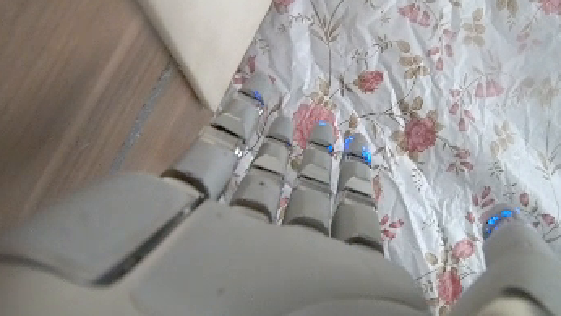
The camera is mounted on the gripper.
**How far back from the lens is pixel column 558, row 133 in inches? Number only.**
22.2

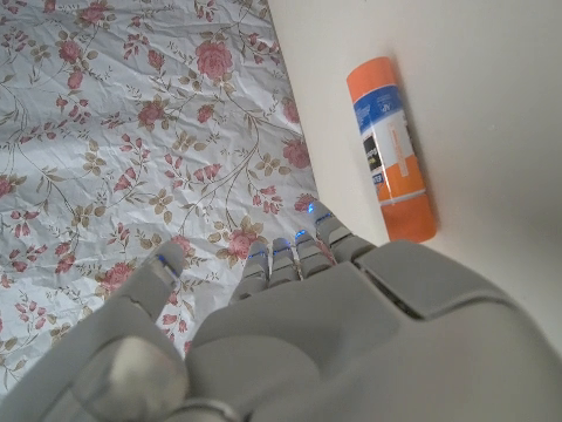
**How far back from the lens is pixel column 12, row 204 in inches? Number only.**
20.2

